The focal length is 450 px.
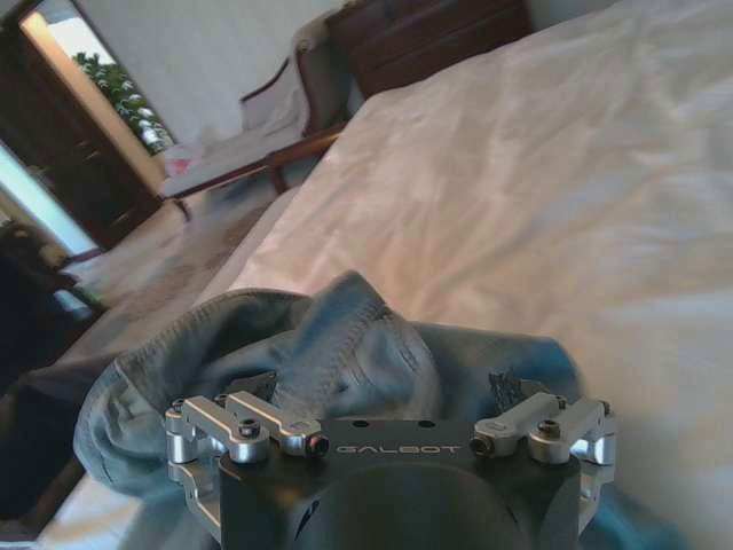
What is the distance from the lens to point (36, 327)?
304.0cm

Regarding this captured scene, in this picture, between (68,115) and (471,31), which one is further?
(68,115)

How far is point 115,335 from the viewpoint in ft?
9.014

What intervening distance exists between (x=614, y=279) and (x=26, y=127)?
504.8cm

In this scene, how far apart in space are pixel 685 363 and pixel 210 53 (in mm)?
4143

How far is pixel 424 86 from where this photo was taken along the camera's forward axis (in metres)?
1.400

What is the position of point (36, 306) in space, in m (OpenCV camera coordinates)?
(-2.235, 0.201, 3.050)

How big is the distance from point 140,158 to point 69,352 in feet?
9.500

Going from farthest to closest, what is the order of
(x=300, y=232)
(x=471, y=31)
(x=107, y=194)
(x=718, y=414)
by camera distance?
(x=107, y=194) → (x=471, y=31) → (x=300, y=232) → (x=718, y=414)

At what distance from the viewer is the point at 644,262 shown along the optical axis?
0.488 metres

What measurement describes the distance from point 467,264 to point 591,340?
215 millimetres

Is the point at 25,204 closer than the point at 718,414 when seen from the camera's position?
No

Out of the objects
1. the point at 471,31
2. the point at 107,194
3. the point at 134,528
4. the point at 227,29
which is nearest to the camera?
the point at 134,528

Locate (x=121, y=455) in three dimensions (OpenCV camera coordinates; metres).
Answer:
(-0.235, 0.176, 0.437)

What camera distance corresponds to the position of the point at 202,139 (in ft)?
13.425

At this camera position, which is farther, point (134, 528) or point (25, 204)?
point (25, 204)

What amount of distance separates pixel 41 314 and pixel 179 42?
241.2 cm

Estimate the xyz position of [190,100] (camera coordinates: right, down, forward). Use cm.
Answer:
(-154.0, -160.3, 402.6)

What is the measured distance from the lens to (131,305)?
9.903 ft

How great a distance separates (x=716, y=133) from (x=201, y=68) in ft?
13.258

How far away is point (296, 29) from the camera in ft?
11.104

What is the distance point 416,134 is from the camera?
1.097 metres

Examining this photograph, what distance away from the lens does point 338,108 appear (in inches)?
128.88
